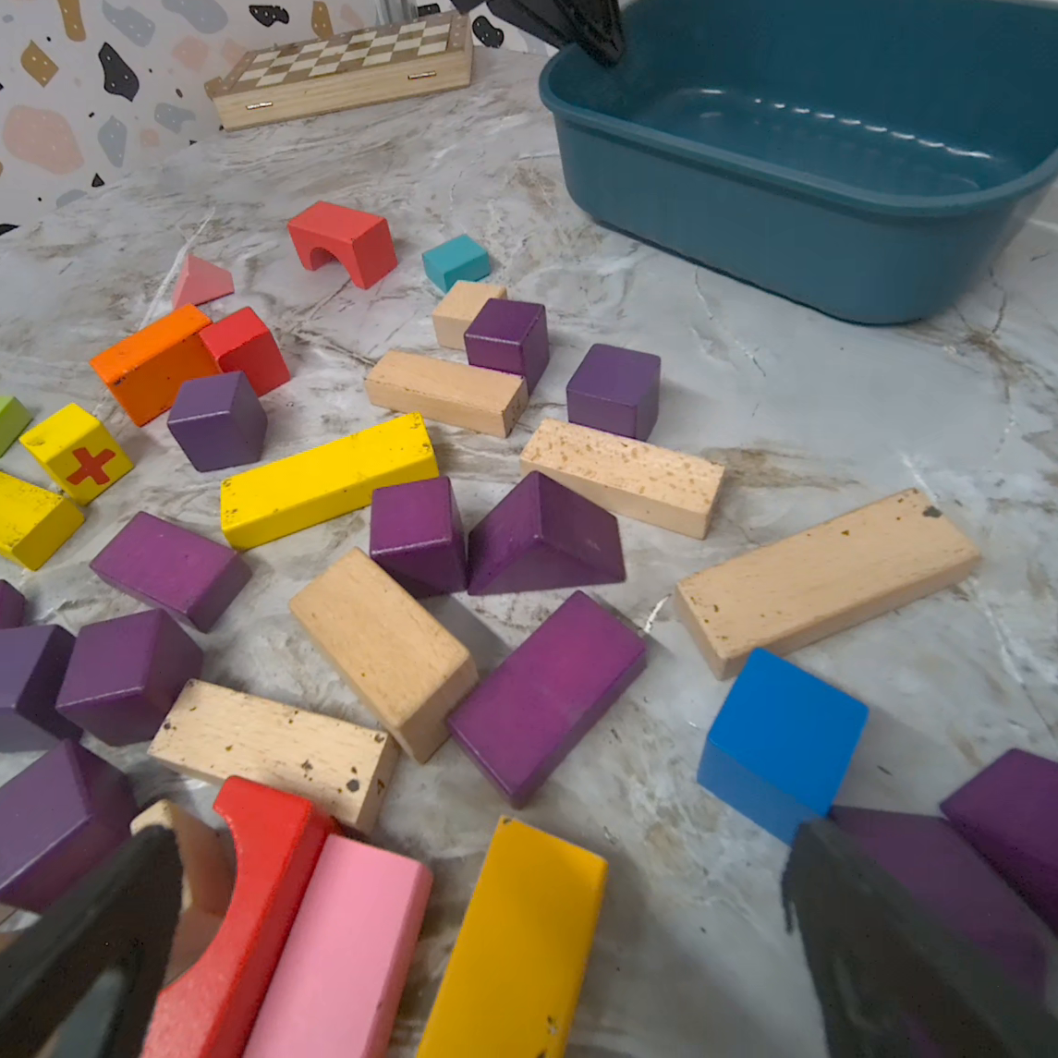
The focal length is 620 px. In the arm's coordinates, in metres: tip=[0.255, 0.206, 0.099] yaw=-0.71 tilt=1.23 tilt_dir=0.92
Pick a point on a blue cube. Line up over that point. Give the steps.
Blue cube: at (786, 730)
Going straight down, the gripper lands at: (535, 956)
Offset right in the picture ≈ 0.065 m
Offset up in the picture ≈ 0.040 m
Picture right, in the arm's axes = (cos(yaw), sin(yaw)) = (cos(-0.71), sin(-0.71)) = (0.758, -0.652)
Picture up, in the arm's axes = (-sin(yaw), cos(yaw)) = (0.652, 0.758)
Move = offset right * picture right + offset up * picture up = 0.065 * (0.758, -0.652) + 0.040 * (0.652, 0.758) = (0.075, -0.012) m
Goal = tip + move = (0.255, 0.206) + (0.075, -0.012) = (0.330, 0.194) m
Distance to move = sqrt(0.075^2 + (-0.012)^2) = 0.076 m
Lined up before the move (within 0.02 m)? 0.076 >= 0.02, so no
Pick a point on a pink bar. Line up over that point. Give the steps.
Pink bar: at (330, 1003)
Going straight down, the gripper lands at: (535, 956)
Offset right in the picture ≈ -0.047 m
Offset up in the picture ≈ -0.008 m
Picture right, in the arm's axes = (cos(yaw), sin(yaw)) = (cos(-0.71), sin(-0.71)) = (0.758, -0.652)
Picture up, in the arm's axes = (-sin(yaw), cos(yaw)) = (0.652, 0.758)
Move = offset right * picture right + offset up * picture up = -0.047 * (0.758, -0.652) + (-0.008) * (0.652, 0.758) = (-0.041, 0.025) m
Goal = tip + move = (0.255, 0.206) + (-0.041, 0.025) = (0.214, 0.231) m
Distance to move = sqrt((-0.041)^2 + 0.025^2) = 0.048 m
Lined up before the move (within 0.02 m)? 0.048 >= 0.02, so no
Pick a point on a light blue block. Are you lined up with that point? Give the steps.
Light blue block: at (459, 261)
Going straight down, the gripper lands at: (535, 956)
Offset right in the picture ≈ -0.030 m
Offset up in the picture ≈ 0.309 m
Picture right, in the arm's axes = (cos(yaw), sin(yaw)) = (cos(-0.71), sin(-0.71)) = (0.758, -0.652)
Picture up, in the arm's axes = (-sin(yaw), cos(yaw)) = (0.652, 0.758)
Move = offset right * picture right + offset up * picture up = -0.030 * (0.758, -0.652) + 0.309 * (0.652, 0.758) = (0.179, 0.254) m
Goal = tip + move = (0.255, 0.206) + (0.179, 0.254) = (0.434, 0.460) m
Distance to move = sqrt(0.179^2 + 0.254^2) = 0.311 m
Lined up (within 0.02 m)? 0.311 >= 0.02, so no
